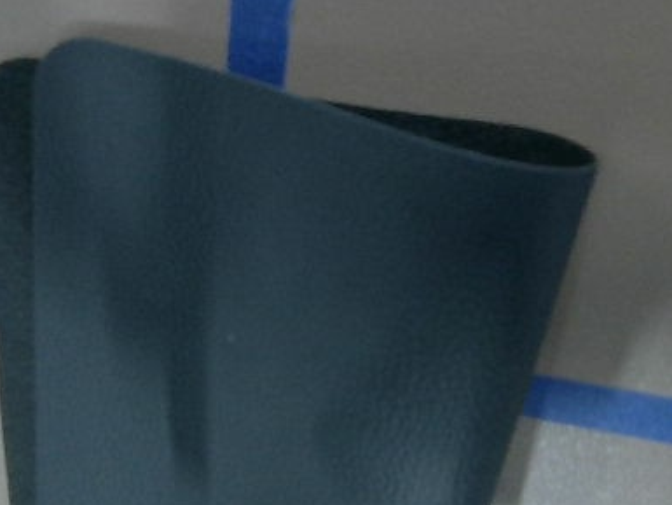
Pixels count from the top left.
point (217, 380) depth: 15 centimetres
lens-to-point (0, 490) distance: 19 centimetres
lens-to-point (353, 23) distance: 13 centimetres
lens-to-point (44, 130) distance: 14 centimetres
